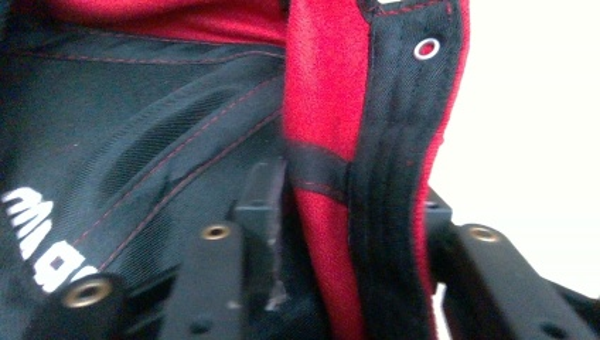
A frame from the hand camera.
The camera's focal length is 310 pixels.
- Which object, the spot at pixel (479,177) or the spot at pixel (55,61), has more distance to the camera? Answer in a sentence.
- That's the spot at pixel (479,177).
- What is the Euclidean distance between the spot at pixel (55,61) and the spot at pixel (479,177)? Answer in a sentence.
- It comes to 167 mm.
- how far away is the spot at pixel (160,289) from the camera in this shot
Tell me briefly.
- Roughly 62 mm.
